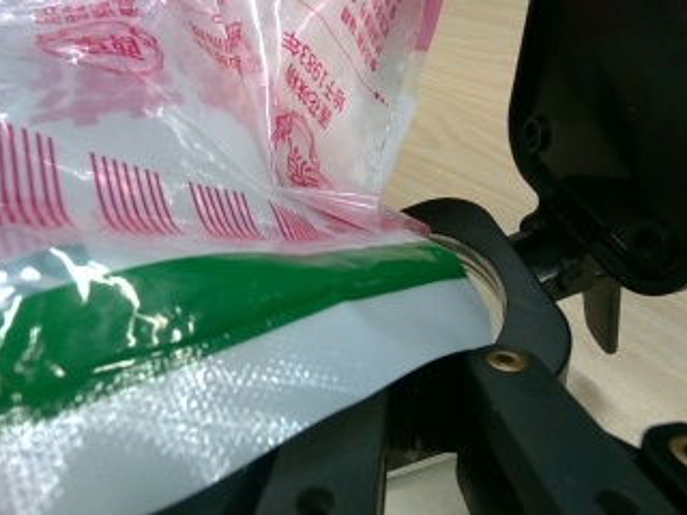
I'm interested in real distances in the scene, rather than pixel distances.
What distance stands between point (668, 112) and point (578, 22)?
0.111 feet

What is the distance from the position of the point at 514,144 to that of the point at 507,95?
222 mm

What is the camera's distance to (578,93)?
0.11 m

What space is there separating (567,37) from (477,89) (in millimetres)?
257

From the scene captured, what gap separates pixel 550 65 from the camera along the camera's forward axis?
0.12 meters

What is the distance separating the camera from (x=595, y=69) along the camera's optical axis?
0.338 ft

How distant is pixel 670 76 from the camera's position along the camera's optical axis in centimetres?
8.4

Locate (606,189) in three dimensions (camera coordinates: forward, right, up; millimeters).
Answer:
(108, 62, 16)

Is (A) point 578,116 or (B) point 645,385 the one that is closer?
(A) point 578,116

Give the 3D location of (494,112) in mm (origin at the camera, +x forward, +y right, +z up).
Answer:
(322, 106, 101)

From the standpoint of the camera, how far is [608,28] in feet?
0.32

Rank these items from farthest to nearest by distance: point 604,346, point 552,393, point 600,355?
point 600,355, point 604,346, point 552,393

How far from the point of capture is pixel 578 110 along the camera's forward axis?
0.367 feet

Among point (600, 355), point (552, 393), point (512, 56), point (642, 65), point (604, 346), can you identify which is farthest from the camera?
point (512, 56)

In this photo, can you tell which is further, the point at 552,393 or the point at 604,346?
the point at 604,346

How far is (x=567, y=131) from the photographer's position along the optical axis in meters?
0.12

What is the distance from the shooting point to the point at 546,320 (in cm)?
9.3

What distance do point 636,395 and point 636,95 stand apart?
0.12 meters

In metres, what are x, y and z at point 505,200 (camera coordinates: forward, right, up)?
(0.260, 0.092, 0.032)

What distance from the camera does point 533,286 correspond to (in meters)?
0.12

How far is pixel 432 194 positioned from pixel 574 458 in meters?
0.24

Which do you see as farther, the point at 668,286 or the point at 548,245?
the point at 548,245

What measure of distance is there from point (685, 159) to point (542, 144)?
0.05 meters
